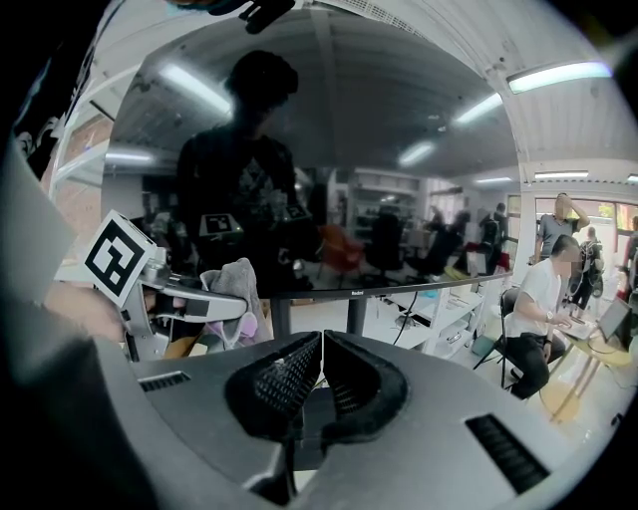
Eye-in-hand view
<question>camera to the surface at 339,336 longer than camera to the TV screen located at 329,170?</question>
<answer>No</answer>
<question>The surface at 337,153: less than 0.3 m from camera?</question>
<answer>Yes</answer>
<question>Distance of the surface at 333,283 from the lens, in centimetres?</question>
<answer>I'd say 23.7 cm.</answer>
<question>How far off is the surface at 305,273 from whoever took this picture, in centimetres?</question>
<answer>It's 23.0 cm away.</answer>
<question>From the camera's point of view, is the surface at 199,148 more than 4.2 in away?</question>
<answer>Yes</answer>
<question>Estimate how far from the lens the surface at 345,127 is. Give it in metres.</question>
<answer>It's roughly 0.186 m from the lens.</answer>
